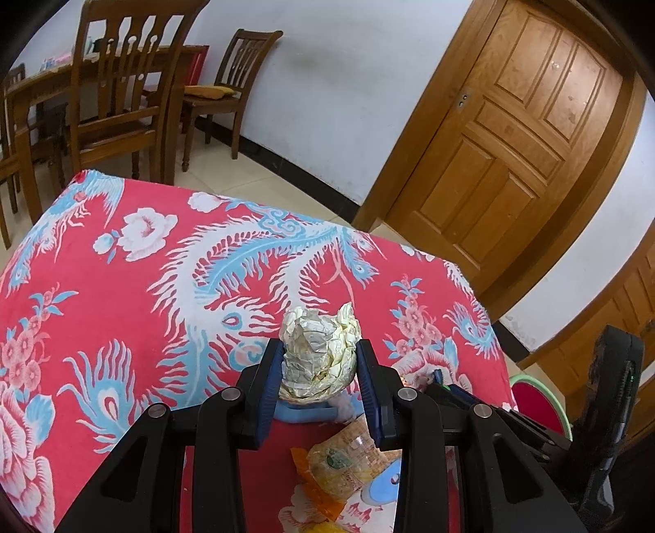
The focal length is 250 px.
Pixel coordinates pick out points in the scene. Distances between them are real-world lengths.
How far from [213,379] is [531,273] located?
1.357 meters

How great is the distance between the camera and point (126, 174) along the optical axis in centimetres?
104.8

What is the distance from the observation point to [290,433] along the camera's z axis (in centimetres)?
13.5

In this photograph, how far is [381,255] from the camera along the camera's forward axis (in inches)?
11.77

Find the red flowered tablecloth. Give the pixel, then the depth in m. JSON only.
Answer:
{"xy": [123, 295], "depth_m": 0.146}

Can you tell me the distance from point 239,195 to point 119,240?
1181 mm

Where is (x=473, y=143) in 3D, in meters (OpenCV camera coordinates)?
(0.814, -0.738, 1.030)

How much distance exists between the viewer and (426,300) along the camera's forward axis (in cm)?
27.5

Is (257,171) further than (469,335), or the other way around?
(257,171)

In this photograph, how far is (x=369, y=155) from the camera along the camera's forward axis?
45.83 inches

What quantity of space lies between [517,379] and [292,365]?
0.379 meters

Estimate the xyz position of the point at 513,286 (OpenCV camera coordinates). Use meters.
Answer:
(0.982, 0.030, 1.021)

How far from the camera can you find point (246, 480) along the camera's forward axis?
106 mm

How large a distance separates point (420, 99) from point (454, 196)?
59.0cm

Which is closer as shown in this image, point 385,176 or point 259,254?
point 259,254

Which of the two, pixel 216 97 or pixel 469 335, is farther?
pixel 216 97

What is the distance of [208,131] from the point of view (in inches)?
59.56

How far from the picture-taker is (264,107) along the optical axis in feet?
4.282
